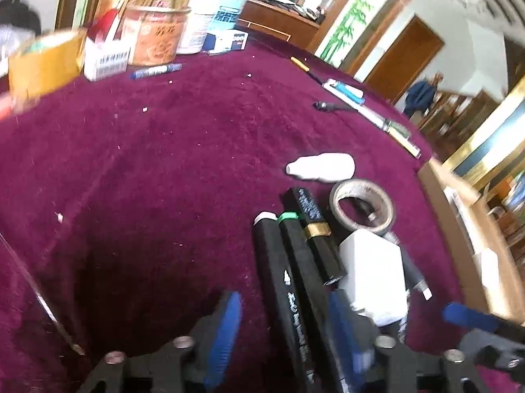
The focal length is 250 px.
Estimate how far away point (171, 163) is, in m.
0.157
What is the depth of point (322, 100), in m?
0.366
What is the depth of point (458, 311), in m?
0.163
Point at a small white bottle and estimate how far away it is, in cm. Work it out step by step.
Position in the image: (325, 167)
Opposite edges: (320, 154), (320, 181)
Size in pixels = 181 − 154 = 27 px
Physical size ≈ 2.5 cm
Depth = focal length × physical size / size in pixels = 250 × 2.5 / 27 = 23.1 cm
